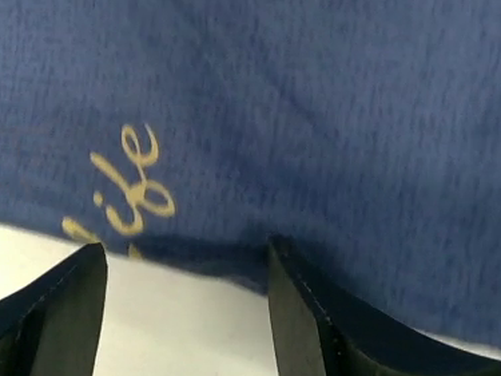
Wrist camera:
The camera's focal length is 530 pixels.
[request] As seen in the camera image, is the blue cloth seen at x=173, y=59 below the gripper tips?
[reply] No.
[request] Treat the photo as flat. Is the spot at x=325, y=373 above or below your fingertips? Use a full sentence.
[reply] The spot at x=325, y=373 appears below the fingertips in the photo.
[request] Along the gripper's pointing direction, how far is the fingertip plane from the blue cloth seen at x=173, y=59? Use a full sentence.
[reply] The forward distance from the fingertips along the approach axis to the blue cloth is 0.055 m.
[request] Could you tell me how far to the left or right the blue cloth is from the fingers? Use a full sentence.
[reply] I need to move sideways to line up with the blue cloth, and the move is 0.004 m to the left.
